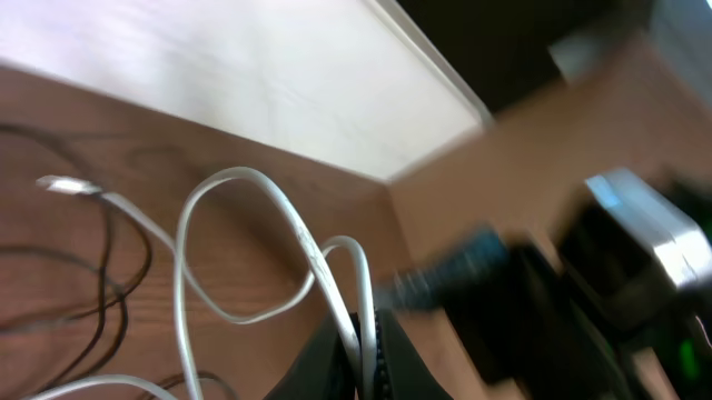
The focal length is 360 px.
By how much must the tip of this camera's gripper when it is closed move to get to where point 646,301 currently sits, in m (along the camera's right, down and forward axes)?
(0.113, 0.006, 0.044)

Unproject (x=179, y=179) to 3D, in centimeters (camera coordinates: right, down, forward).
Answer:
(-28.2, -3.4, 56.6)

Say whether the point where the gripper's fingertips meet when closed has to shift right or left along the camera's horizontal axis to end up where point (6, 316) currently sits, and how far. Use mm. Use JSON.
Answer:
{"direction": "left", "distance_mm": 335}

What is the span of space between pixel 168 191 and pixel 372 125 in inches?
18.71

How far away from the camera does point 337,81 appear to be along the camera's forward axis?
2.199 ft

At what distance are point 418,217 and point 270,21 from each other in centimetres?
75.7

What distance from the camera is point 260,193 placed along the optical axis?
703 mm

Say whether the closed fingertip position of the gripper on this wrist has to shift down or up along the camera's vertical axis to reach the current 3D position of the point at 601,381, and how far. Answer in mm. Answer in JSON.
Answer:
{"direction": "down", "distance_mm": 47}

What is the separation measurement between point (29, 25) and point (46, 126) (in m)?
0.11

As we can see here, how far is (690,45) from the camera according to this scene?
0.82 m

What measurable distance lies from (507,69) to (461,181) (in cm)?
32.4

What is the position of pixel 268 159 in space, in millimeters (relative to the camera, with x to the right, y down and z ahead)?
(-192, -88, 771)

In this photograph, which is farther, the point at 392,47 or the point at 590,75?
the point at 590,75

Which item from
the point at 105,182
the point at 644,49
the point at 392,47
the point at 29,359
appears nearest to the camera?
the point at 29,359

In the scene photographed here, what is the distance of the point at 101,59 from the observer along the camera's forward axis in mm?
472

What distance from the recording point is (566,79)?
906 mm

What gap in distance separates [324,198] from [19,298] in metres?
0.59

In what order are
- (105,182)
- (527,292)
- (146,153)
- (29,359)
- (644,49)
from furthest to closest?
(644,49), (146,153), (105,182), (29,359), (527,292)

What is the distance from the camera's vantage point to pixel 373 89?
2.389 ft

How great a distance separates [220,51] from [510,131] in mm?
768

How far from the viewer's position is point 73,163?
450mm

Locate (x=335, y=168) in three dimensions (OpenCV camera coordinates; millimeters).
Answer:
(-63, -88, 982)

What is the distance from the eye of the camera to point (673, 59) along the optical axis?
0.78 meters

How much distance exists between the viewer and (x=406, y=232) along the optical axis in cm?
114.5

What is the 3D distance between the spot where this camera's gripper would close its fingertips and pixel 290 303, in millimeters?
573

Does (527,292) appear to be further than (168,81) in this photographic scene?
No

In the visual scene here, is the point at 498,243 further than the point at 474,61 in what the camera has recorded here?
No
